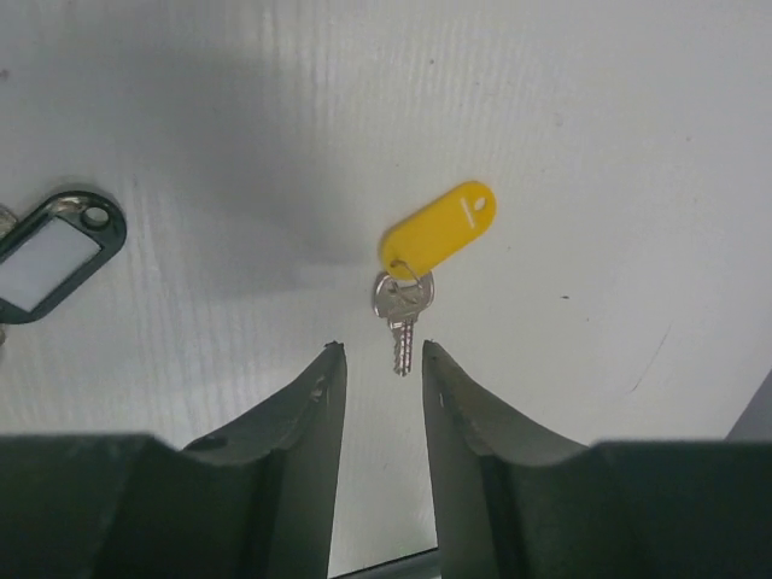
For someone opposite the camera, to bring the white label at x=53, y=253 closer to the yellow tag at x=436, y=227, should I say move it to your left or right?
Left.
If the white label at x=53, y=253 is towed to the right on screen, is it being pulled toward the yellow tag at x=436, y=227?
Yes.
